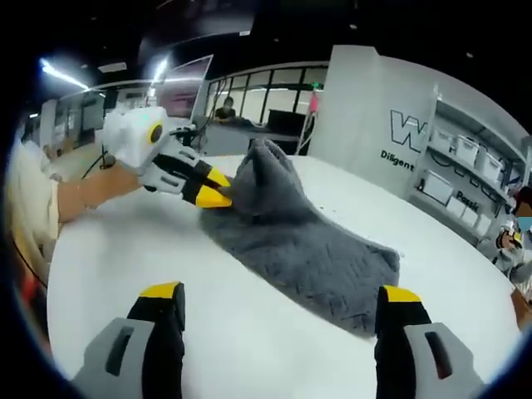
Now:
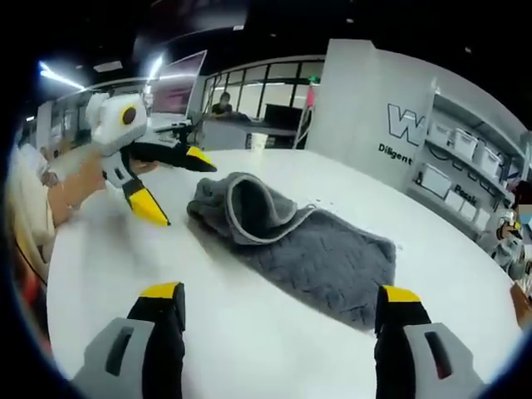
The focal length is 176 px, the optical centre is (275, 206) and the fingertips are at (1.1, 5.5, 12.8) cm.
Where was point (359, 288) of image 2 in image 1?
[362, 296]
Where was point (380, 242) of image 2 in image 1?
[384, 251]
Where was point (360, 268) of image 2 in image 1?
[363, 277]
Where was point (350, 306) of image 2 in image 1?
[352, 313]
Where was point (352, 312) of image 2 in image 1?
[354, 319]
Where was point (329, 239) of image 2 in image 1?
[334, 247]
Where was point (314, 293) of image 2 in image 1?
[317, 299]
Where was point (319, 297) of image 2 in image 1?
[322, 303]
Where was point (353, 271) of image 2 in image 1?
[357, 279]
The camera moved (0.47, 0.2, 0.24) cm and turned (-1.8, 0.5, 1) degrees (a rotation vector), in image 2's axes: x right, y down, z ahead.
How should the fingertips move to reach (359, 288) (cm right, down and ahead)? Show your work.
Same point in image 1: (362, 296)
Lens distortion: too large to triangulate
Depth by eye ≈ 17.8 cm
Right of the camera ≈ 10.1 cm
Down from the camera ≈ 9.9 cm
Offset = (right, down, depth) - fingertips = (10.1, 9.9, 17.8) - (1.1, 5.5, 12.8) = (9.0, 4.4, 5.0) cm
Is that point where the fingertips would close? no
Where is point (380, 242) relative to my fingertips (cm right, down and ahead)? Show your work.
Same point in image 1: (384, 251)
Lens distortion: too large to triangulate
Depth by eye ≈ 25.2 cm
Right of the camera ≈ 17.5 cm
Down from the camera ≈ 5.9 cm
Offset = (right, down, depth) - fingertips = (17.5, 5.9, 25.2) - (1.1, 5.5, 12.8) = (16.4, 0.4, 12.4) cm
Is that point where the fingertips would close? no
